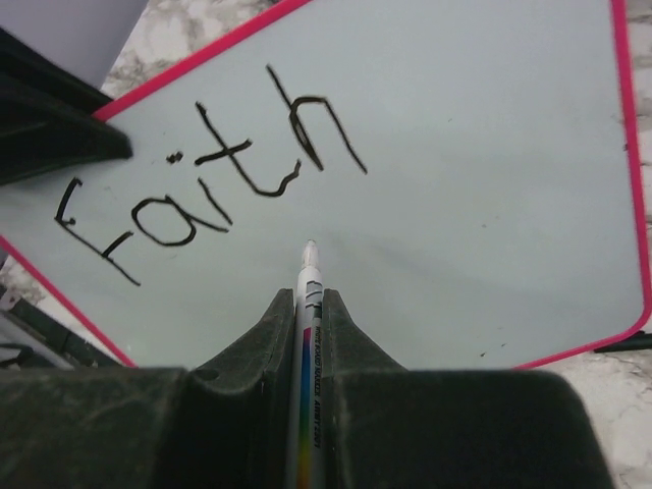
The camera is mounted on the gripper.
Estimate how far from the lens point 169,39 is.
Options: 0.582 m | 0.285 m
0.582 m
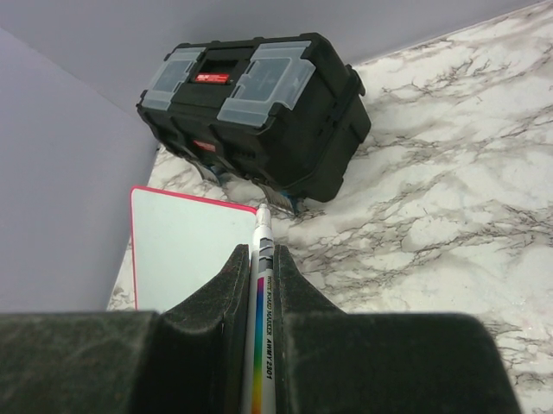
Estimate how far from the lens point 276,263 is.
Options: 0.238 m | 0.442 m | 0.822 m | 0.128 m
0.128 m
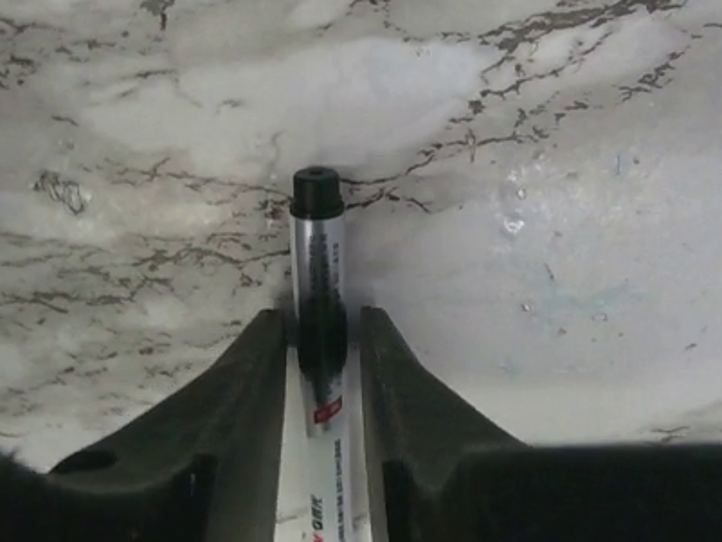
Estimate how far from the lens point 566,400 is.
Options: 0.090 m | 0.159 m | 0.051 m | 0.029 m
0.159 m
